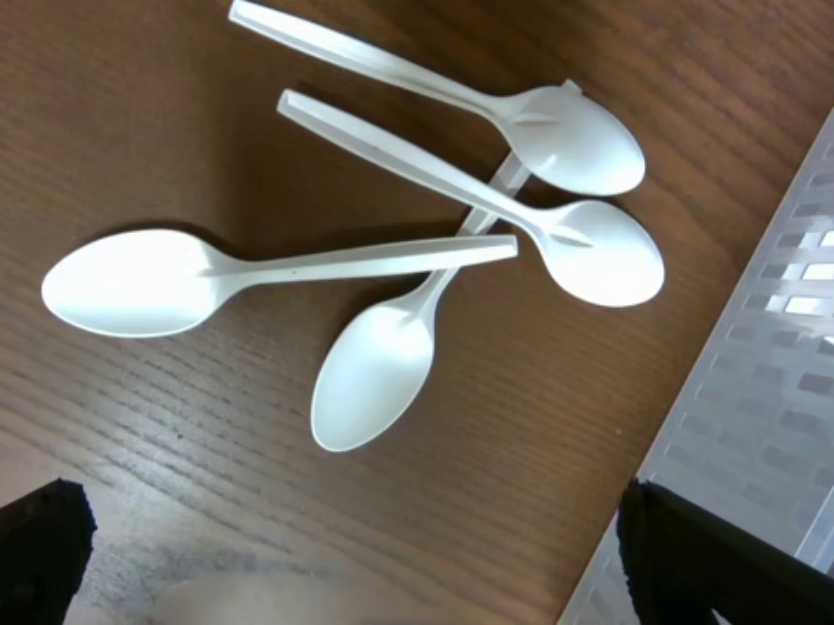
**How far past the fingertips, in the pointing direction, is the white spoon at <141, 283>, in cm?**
11.0 cm

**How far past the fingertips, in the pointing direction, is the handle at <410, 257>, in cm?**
12.3 cm

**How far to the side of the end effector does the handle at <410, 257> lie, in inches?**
0.9 in right

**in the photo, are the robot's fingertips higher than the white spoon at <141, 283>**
no

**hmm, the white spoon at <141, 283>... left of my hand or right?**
left

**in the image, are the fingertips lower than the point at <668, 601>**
no

